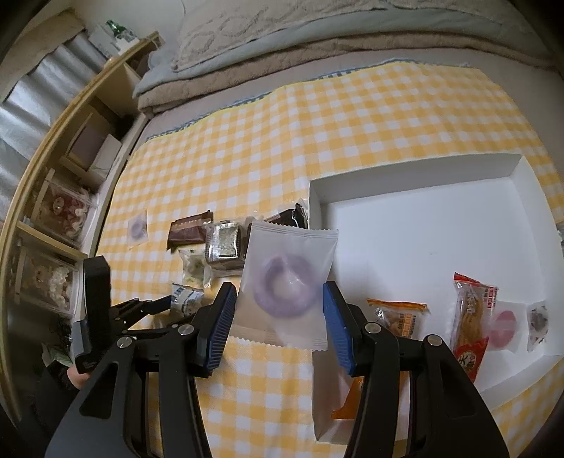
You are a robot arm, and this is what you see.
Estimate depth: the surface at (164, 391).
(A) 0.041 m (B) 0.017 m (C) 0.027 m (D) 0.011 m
A

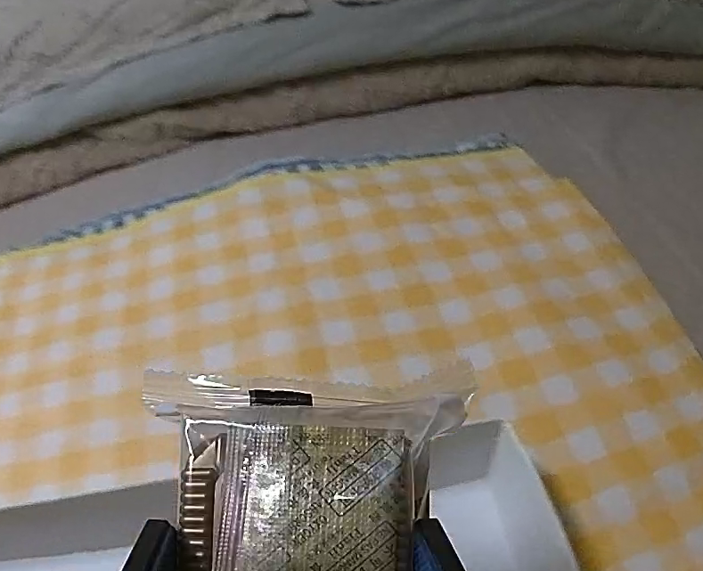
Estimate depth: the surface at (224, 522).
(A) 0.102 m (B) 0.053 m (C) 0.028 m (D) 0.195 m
A

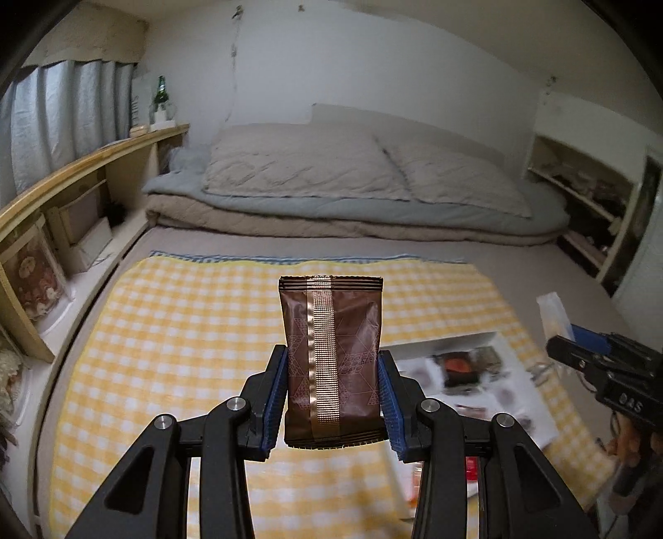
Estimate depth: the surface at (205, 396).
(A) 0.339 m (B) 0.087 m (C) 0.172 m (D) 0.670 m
A

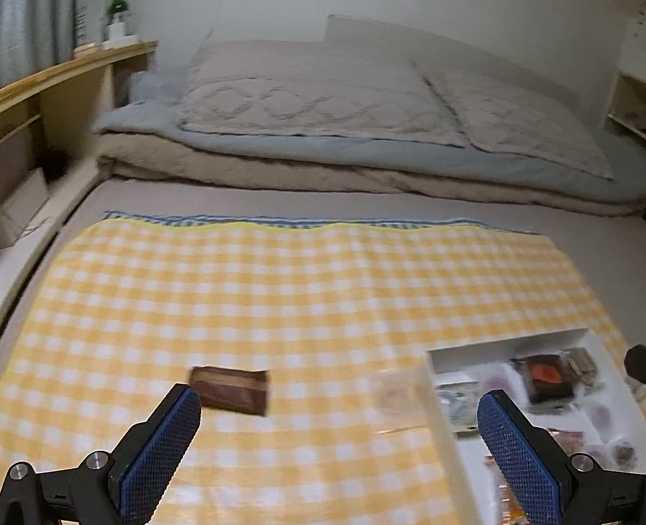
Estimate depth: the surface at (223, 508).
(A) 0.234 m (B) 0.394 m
A

